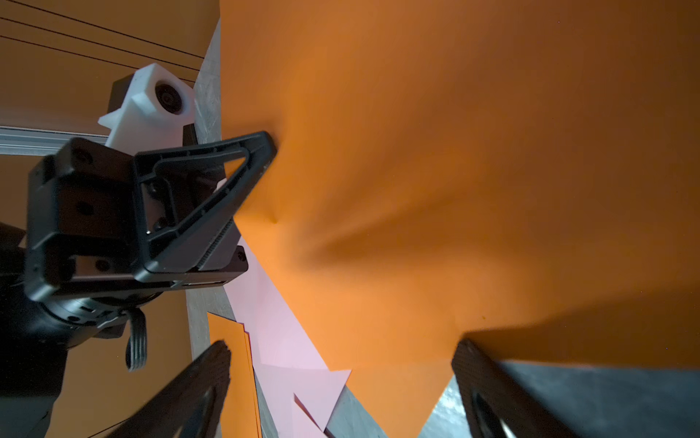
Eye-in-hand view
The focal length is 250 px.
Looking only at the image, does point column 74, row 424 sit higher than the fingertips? No.
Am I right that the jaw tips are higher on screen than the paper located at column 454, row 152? No.
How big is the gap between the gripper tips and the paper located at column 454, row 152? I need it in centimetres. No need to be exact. About 8cm.
